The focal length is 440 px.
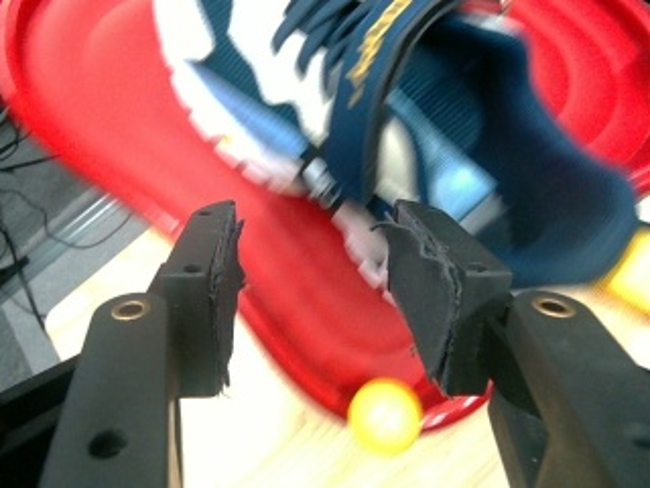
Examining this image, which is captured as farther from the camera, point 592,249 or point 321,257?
point 321,257

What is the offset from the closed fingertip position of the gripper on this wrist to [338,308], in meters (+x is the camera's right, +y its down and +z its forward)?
(0.006, 0.029, 0.101)

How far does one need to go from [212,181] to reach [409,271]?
0.440 feet

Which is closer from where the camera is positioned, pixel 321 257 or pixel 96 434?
pixel 96 434

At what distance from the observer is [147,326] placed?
67mm

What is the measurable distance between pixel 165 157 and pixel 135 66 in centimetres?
4.8

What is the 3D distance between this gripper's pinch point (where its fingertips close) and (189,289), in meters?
0.043

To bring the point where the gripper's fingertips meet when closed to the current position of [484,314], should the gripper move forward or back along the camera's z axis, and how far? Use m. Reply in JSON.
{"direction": "back", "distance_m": 0.028}

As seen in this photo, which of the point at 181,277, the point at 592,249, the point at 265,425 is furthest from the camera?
the point at 265,425

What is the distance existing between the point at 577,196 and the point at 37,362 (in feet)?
4.943

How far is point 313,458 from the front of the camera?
0.505m

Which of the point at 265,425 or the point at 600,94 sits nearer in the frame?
the point at 600,94

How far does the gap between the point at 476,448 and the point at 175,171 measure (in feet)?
1.477

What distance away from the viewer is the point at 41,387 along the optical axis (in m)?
0.064

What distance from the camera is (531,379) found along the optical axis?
69mm

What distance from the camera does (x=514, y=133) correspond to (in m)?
0.165

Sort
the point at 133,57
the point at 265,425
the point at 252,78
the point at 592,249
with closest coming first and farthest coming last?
the point at 592,249 < the point at 252,78 < the point at 133,57 < the point at 265,425

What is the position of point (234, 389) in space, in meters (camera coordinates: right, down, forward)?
(-0.113, 0.181, 0.540)

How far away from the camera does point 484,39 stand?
0.150m

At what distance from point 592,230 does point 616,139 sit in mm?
149

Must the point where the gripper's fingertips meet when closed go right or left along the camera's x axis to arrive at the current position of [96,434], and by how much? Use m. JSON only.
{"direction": "left", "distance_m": 0.026}

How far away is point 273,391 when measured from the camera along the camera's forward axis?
1.754ft

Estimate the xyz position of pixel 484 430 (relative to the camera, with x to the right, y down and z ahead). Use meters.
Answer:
(0.173, 0.204, 0.498)

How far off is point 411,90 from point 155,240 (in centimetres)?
53.5

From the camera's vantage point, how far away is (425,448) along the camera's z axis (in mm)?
498

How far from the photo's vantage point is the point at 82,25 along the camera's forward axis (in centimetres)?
20.4

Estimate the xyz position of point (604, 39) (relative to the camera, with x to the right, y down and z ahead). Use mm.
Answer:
(159, -117, 266)
